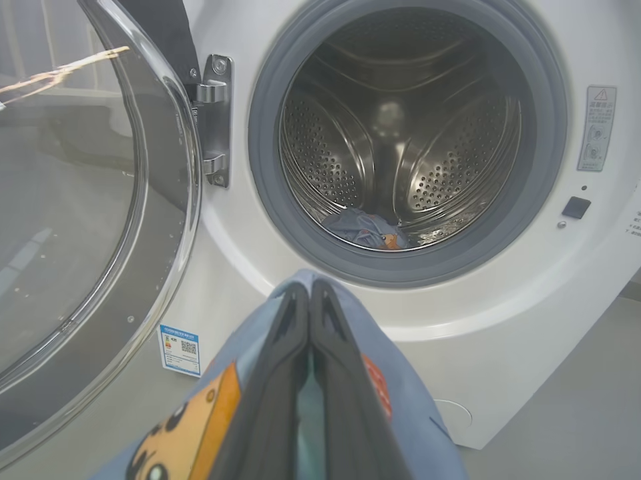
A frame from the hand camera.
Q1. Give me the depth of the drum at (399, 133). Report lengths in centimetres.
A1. 64.3 centimeters.

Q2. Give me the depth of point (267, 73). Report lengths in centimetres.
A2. 32.6 centimeters.

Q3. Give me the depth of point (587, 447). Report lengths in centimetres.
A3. 62.1 centimeters.

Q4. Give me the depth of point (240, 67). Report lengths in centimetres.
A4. 32.7 centimeters.

